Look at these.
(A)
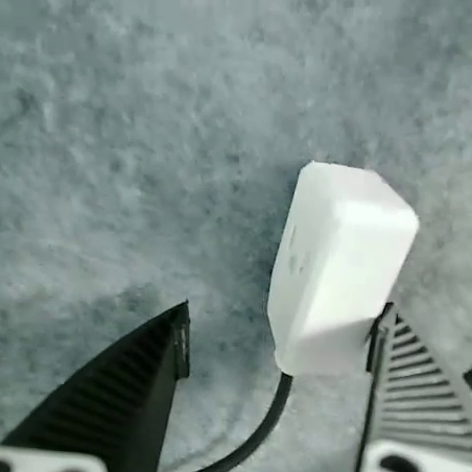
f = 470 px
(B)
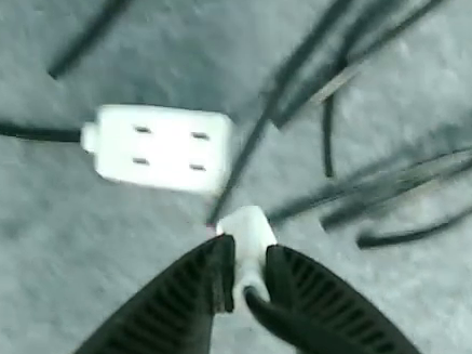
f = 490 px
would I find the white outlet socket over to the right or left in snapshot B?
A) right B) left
B) left
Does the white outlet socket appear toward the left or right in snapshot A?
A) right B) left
A) right
